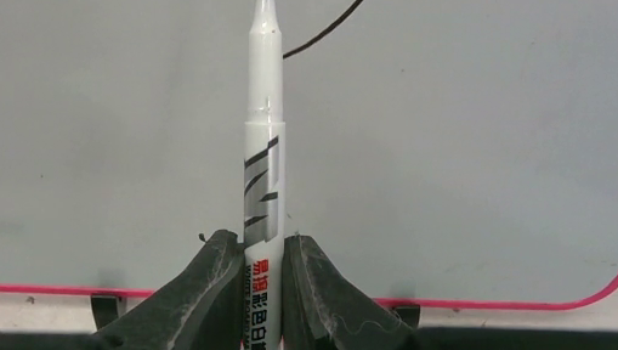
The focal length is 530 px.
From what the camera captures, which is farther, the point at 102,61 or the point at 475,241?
the point at 475,241

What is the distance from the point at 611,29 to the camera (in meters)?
0.18

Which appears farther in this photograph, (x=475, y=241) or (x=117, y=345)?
(x=475, y=241)

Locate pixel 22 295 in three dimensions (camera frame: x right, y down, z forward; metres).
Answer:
(-0.156, 0.066, 0.276)

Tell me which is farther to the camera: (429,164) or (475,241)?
(475,241)

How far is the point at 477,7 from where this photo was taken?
0.567 ft

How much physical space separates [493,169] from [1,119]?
194 mm

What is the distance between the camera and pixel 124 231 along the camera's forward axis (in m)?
0.23

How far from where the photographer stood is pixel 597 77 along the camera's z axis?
19.5cm

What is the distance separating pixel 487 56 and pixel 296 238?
4.01 inches

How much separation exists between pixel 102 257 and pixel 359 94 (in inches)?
5.73

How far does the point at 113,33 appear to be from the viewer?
16.8 cm

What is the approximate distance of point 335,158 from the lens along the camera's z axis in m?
0.21

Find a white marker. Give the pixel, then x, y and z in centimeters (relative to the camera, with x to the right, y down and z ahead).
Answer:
(264, 167), at (-1.1, -0.2, 12.2)

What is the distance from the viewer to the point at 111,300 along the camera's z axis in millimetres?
262

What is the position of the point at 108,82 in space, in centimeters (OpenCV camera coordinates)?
(-7.0, -3.2, 18.0)

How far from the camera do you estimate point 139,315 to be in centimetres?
8.2

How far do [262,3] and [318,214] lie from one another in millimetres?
126
